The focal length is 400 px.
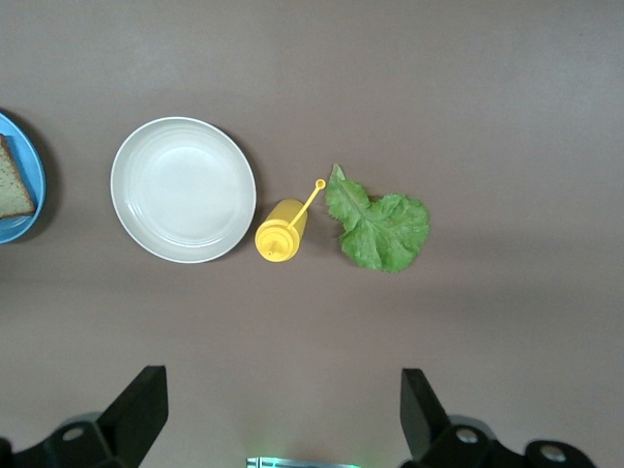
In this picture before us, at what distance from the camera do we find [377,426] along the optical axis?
64.1cm

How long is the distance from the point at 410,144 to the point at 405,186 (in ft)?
0.186

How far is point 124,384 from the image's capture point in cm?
64.6

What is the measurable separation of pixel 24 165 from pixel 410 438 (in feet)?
2.051

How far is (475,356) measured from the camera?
600mm

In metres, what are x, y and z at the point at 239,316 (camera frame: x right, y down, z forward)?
(-0.109, 0.124, 0.604)

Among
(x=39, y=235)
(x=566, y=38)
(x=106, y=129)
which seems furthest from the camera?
(x=39, y=235)

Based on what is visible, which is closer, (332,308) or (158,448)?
(332,308)

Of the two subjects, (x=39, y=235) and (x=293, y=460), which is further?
(x=293, y=460)

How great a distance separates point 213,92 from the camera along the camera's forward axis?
52.3 centimetres

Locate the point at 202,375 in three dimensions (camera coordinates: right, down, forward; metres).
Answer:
(-0.174, 0.224, 0.634)

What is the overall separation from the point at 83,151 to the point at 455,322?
1.916 ft

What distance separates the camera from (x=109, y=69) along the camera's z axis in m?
0.522

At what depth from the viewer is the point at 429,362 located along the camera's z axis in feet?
1.991

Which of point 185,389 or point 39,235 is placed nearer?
point 39,235

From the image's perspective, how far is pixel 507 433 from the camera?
0.631 m

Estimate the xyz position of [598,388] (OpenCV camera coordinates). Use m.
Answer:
(0.437, 0.236, 0.602)

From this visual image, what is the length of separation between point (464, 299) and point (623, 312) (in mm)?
229

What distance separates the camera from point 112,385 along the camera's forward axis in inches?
25.52

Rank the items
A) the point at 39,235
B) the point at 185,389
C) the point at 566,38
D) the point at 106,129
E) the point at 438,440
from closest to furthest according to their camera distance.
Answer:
the point at 438,440
the point at 566,38
the point at 106,129
the point at 39,235
the point at 185,389

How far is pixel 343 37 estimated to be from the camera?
497mm

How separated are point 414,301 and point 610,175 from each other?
308mm

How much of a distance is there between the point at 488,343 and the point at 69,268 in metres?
0.637
